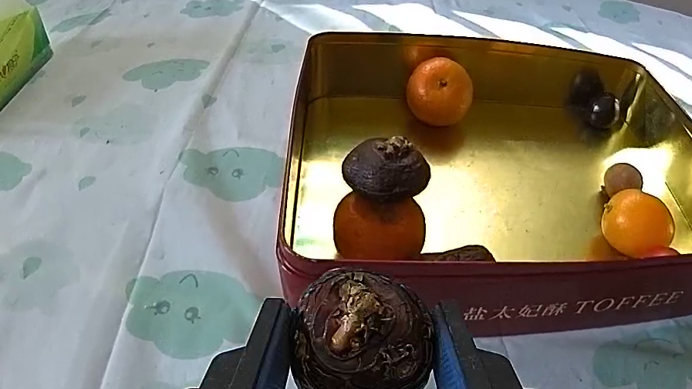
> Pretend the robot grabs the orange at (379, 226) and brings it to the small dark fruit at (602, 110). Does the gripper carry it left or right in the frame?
right
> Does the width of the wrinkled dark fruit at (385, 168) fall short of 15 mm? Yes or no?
no
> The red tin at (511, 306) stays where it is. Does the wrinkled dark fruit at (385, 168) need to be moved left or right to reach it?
right
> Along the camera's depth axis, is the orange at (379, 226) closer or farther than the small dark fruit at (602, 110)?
closer
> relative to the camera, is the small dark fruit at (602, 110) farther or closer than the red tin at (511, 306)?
farther
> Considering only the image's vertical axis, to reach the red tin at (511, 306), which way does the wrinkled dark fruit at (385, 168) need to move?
down
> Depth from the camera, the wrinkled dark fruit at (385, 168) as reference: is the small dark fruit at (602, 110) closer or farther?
farther
